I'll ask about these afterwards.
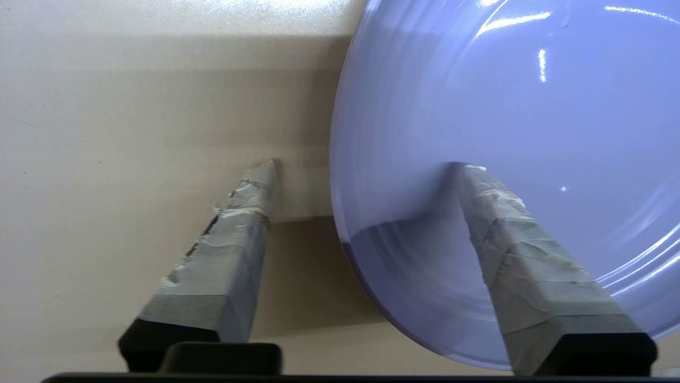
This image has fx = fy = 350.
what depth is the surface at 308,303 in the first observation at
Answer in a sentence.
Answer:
From where the picture was taken, the surface at 308,303 in the first observation is about 15.6 cm away.
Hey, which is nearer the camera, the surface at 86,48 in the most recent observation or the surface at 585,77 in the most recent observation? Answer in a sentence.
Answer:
Looking at the surface at 86,48 in the most recent observation and the surface at 585,77 in the most recent observation, the camera sits closer to the surface at 86,48 in the most recent observation.
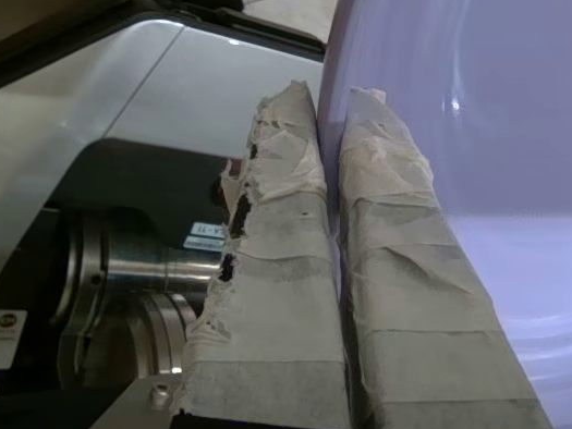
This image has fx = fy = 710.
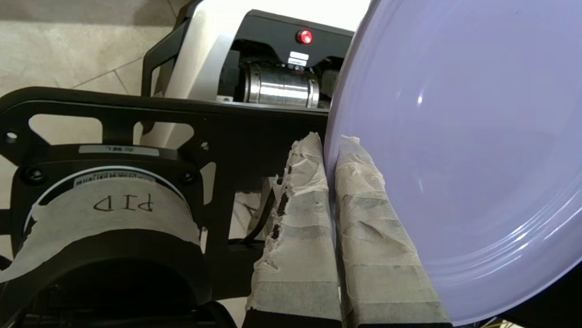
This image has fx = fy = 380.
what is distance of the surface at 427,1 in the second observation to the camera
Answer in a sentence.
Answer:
The range from the camera to the surface at 427,1 in the second observation is 14.0 cm.
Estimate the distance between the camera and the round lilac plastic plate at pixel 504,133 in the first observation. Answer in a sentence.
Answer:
The camera's distance to the round lilac plastic plate at pixel 504,133 in the first observation comes out to 13.3 cm.
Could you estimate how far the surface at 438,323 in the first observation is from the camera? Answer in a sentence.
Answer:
Relative to the camera, the surface at 438,323 in the first observation sits at a depth of 14.1 cm.
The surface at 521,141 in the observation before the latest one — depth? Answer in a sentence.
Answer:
The camera is separated from the surface at 521,141 in the observation before the latest one by 17.2 cm.
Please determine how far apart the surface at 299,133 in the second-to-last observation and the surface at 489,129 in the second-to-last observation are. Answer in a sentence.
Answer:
As the crow flies, the surface at 299,133 in the second-to-last observation to the surface at 489,129 in the second-to-last observation is 6.5 cm.
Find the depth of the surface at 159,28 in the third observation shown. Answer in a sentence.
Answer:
Seen from the camera, the surface at 159,28 in the third observation shown lies at a depth of 87.1 cm.
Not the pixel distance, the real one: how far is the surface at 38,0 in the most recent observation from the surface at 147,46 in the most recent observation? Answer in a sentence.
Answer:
The estimated distance from the surface at 147,46 in the most recent observation to the surface at 38,0 in the most recent observation is 21.7 cm.
